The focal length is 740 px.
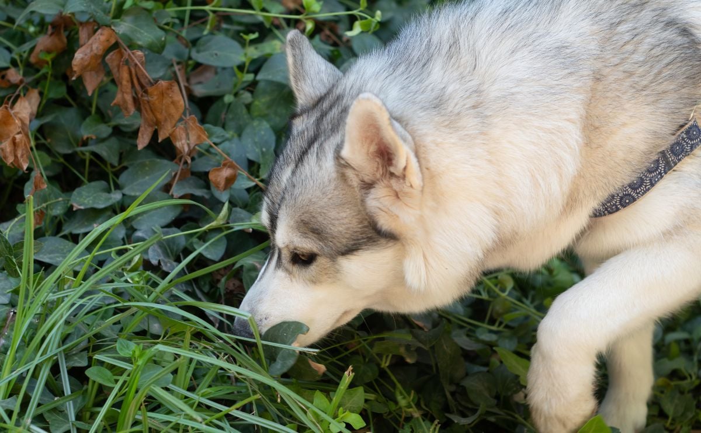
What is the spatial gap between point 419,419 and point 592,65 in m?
1.61

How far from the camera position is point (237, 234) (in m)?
3.65

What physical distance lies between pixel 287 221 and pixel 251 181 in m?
1.04

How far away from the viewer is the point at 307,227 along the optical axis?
2686 mm

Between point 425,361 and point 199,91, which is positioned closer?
point 425,361

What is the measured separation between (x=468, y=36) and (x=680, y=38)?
0.84 m

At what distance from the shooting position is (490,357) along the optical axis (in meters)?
3.87

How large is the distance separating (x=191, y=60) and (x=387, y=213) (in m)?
2.10

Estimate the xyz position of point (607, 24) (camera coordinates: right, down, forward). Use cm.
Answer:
(100, -75, 287)

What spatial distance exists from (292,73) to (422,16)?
0.62m

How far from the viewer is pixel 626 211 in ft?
9.57

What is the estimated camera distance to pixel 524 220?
2779 mm

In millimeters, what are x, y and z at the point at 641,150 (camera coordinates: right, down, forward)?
(1122, -255, 2832)

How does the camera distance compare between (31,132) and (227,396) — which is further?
(31,132)

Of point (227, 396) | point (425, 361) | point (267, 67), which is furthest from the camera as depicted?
point (267, 67)

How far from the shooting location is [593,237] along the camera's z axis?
3.13 m

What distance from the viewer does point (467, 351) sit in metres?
3.96

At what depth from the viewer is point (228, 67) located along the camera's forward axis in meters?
4.29

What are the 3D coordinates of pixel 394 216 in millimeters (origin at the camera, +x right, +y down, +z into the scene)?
(154, -1, 2607)

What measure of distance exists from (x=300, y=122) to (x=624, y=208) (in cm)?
133

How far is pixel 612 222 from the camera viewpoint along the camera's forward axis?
2992 mm

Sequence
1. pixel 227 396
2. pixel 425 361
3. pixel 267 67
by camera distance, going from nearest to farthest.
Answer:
pixel 227 396, pixel 425 361, pixel 267 67

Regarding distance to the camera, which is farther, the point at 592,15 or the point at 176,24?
the point at 176,24
